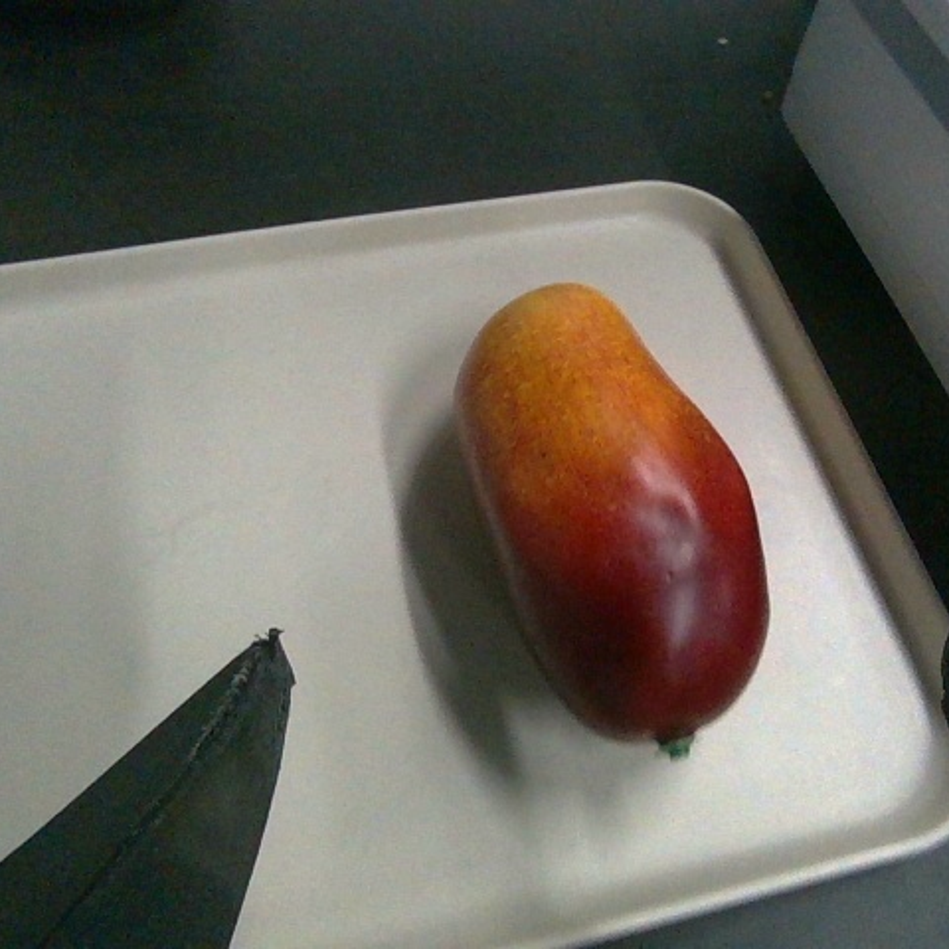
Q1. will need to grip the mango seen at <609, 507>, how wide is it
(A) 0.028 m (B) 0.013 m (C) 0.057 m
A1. (C)

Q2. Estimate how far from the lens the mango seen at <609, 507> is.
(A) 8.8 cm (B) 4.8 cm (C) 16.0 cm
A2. (C)

